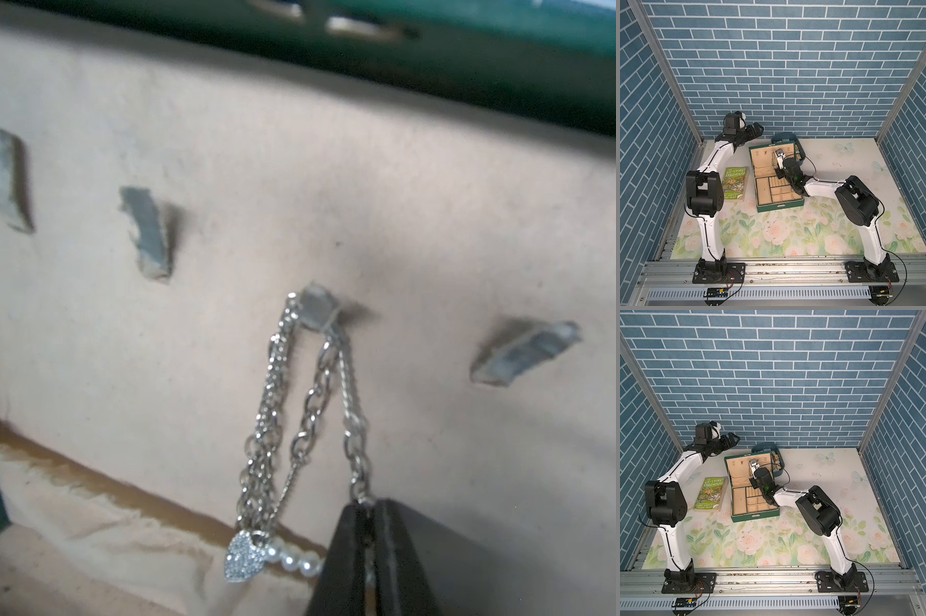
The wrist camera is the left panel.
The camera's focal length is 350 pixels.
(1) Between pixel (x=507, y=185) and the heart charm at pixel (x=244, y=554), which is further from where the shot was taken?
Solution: the heart charm at pixel (x=244, y=554)
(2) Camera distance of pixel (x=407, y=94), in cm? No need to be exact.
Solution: 6 centimetres
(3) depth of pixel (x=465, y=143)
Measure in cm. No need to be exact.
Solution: 6 centimetres
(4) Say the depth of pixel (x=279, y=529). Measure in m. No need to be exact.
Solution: 0.10 metres
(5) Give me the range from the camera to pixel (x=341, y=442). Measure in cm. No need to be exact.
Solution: 8 centimetres
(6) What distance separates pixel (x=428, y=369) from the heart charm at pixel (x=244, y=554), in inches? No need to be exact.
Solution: 3 inches
